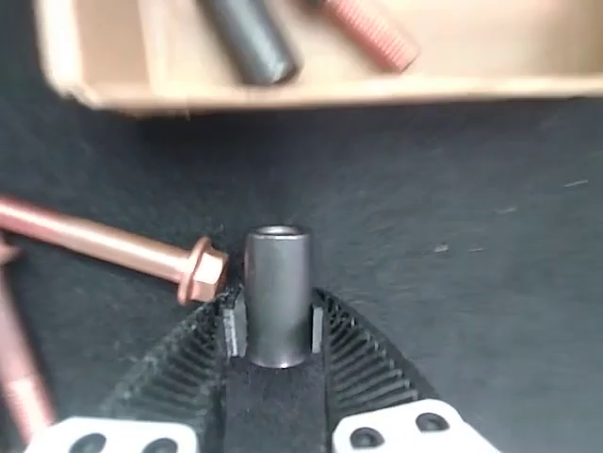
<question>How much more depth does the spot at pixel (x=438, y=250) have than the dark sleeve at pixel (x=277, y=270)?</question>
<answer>3.1 centimeters</answer>
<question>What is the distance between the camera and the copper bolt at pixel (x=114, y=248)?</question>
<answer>13.9 centimeters</answer>
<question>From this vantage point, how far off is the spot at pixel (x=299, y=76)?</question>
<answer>13.8 centimeters</answer>
